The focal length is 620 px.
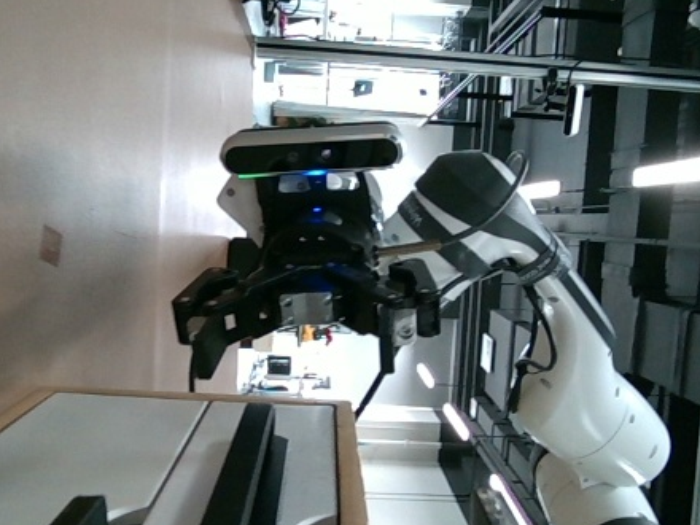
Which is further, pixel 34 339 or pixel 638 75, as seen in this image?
pixel 638 75

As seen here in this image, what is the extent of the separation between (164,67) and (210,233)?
1.298 ft

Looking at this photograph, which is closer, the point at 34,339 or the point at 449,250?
the point at 34,339

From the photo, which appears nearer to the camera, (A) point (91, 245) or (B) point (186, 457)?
(B) point (186, 457)

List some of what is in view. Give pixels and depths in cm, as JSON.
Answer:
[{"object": "handle", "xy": [242, 521], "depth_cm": 20.3}]

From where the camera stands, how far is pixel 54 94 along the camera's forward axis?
1.332 feet

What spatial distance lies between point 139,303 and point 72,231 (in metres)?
0.196

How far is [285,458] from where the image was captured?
31.7 centimetres

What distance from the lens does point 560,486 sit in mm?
697

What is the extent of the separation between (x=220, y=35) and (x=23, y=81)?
696 millimetres

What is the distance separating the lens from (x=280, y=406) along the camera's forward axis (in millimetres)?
394

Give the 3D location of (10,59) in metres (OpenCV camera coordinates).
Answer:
(-0.195, -0.116, 0.347)

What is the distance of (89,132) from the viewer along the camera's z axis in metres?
0.473

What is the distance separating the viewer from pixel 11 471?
0.289 meters

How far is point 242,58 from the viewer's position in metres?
1.305

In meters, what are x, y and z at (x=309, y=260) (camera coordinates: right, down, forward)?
(-0.027, -0.001, 0.411)

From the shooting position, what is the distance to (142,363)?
64.9 centimetres

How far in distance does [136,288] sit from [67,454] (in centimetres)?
32.0
